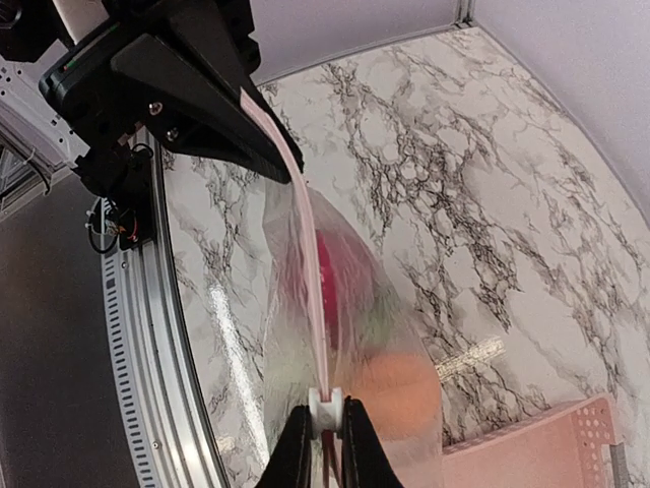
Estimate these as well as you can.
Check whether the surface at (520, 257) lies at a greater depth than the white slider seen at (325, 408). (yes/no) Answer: Yes.
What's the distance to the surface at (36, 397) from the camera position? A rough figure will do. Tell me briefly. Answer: In this image, the depth of the surface at (36, 397) is roughly 426 millimetres.
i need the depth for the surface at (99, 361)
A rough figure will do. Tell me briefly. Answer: In this image, the depth of the surface at (99, 361) is roughly 439 millimetres.
